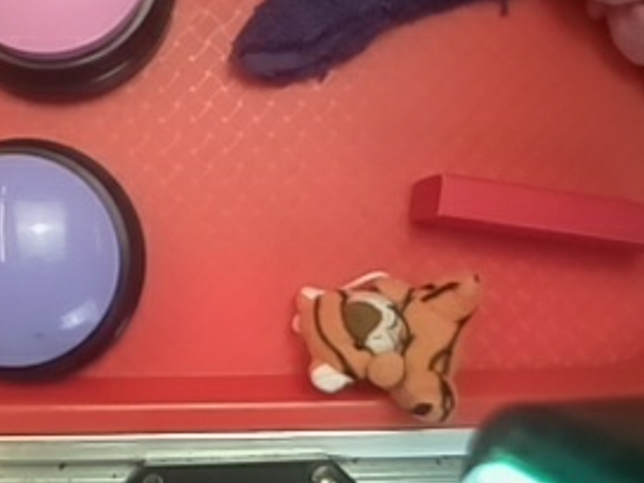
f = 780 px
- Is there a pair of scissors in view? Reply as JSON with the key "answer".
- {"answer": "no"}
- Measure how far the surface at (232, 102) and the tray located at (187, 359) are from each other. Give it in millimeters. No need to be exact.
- ~97 millimeters.
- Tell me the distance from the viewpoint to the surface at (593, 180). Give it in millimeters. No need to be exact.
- ~319 millimeters.
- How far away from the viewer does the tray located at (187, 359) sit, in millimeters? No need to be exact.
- ~285 millimeters.
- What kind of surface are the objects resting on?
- A red, textured surface
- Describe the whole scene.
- A small orange toy with dark stripes lies near the front edge of a red textured surface, with a long red block to its right. Two round, dark-rimmed objects, one pink and one bluish purple, are on the left, and a dark purple fuzzy item is at the top. A metal edge runs along the bottom, with a dark object glowing green in the lower right corner.
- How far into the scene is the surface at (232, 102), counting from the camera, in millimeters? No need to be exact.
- ~290 millimeters.
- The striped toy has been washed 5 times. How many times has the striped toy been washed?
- The striped toy has been washed 5 times.
